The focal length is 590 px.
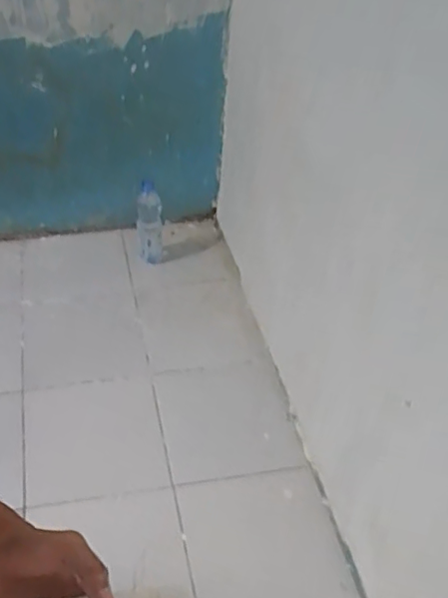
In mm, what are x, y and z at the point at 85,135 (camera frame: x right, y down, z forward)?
(-404, -467, 1705)

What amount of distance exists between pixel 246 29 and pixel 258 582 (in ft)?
4.33

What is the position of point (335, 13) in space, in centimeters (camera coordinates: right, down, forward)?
(21.8, -57.6, 130.1)

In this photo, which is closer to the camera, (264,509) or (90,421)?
(264,509)

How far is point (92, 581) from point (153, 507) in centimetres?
81.6

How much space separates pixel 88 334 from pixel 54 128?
0.59 m

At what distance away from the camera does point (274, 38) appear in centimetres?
151.6

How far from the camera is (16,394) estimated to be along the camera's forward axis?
1.43 meters

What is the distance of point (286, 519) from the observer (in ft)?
3.88

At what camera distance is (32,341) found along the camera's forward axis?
5.210 ft

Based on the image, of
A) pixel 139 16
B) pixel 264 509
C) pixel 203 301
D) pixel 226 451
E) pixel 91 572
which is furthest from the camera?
pixel 203 301

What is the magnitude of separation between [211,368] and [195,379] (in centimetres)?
5.6

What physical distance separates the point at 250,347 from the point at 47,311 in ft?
1.96

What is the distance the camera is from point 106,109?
1.65 meters

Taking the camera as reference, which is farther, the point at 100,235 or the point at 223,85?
the point at 100,235

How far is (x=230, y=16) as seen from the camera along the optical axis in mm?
1595

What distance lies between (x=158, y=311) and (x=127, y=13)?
775 mm

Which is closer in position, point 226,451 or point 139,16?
point 226,451

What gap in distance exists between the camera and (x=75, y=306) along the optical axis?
5.607ft

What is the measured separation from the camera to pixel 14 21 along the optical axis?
1.40m

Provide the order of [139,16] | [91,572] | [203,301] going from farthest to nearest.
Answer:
[203,301] → [139,16] → [91,572]

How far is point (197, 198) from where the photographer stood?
1.95 meters

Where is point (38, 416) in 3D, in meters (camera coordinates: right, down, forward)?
(-0.456, 0.289, 1.383)
